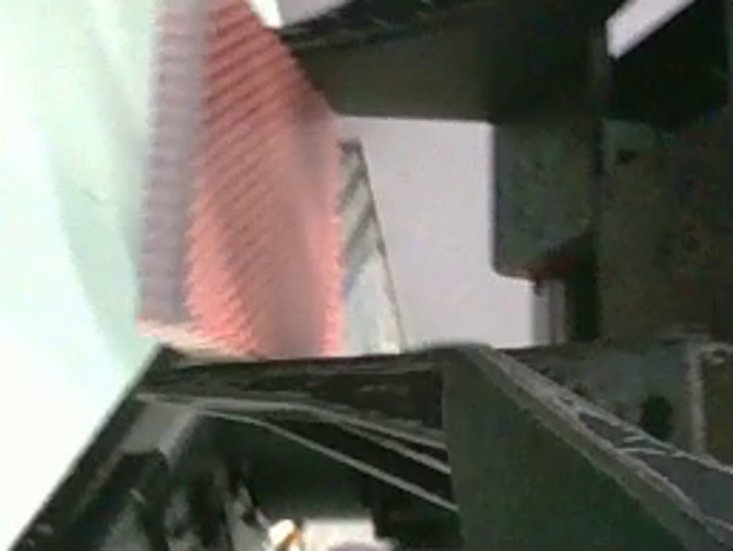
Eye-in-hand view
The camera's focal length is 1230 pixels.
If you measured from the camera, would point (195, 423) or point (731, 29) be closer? point (731, 29)
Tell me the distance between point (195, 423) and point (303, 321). approx. 30.0 centimeters
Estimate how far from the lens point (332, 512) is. approx. 56.6 centimeters
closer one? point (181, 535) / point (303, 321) point (303, 321)
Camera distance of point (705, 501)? approx. 10.3 centimeters
